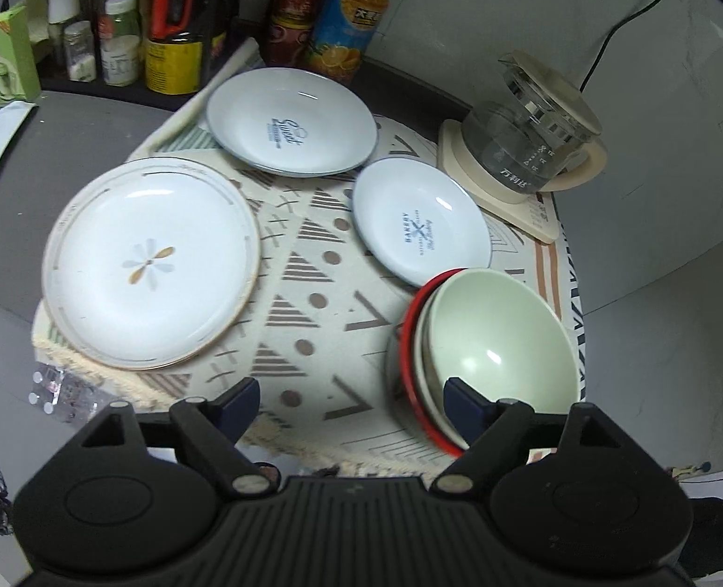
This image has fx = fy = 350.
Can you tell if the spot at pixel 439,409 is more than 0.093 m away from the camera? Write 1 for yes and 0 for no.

1

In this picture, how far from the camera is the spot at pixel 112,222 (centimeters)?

25.0

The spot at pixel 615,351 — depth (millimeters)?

843

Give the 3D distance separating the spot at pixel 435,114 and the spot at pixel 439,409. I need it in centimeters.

45.7

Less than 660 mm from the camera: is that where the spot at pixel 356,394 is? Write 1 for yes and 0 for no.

1

